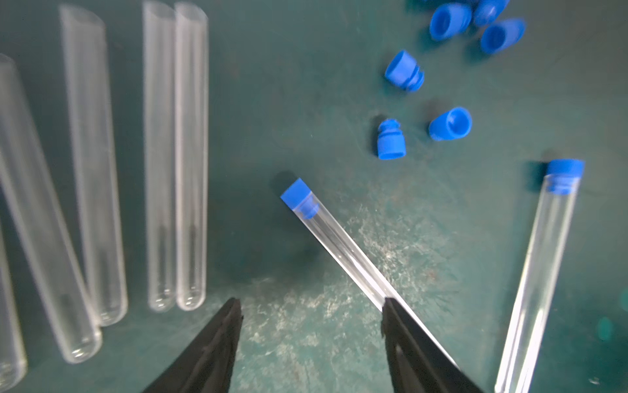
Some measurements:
Question: Looking at this photo, what's the depth of the stoppered test tube seen at 340,247? In centimetres, please.
Answer: 13.4 cm

Question: How far away does the surface at 70,265 sit from the point where this was shot? In centimetres, please.
Answer: 11.6 cm

Question: What distance separates the surface at 320,231 from the camera? In centimetres, please.
Answer: 13.2 cm

Question: Camera-to-surface at 96,300 range? In centimetres, please.
Answer: 11.7 cm

Question: Tell me the distance between the surface at 96,300 and the stoppered test tube seen at 340,247. In centimetres, please.
Answer: 13.5 cm

Question: From the camera, how far is the surface at 166,270? In centimetres, please.
Answer: 12.2 cm

